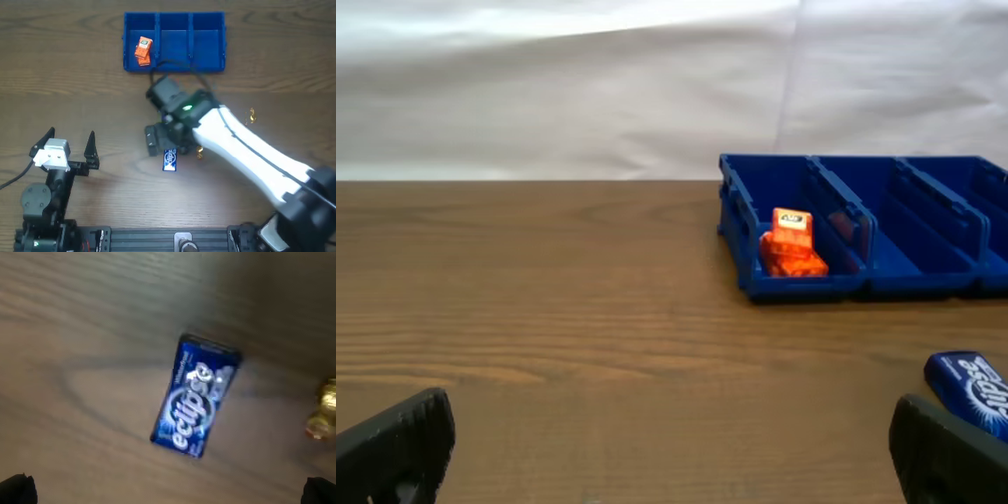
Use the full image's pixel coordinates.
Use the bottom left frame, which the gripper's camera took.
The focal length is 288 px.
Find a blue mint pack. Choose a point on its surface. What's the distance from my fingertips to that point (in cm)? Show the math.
Where the fingertips would meet: at (172, 477), depth ~ 9.9 cm
Blue mint pack: at (195, 407), depth ~ 19.7 cm
Ahead = object depth - fingertip depth = 19.7 - 9.9 = 9.8 cm
Right of the fingertips ~ 1.5 cm
Down from the fingertips ~ -1.8 cm
Straight-line distance = sqrt(ahead**2 + right**2 + down**2) = sqrt(9.8**2 + 1.5**2 + (-1.8)**2) = 10.1 cm
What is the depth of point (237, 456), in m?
0.22
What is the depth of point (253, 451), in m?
0.21
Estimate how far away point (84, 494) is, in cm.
25.8
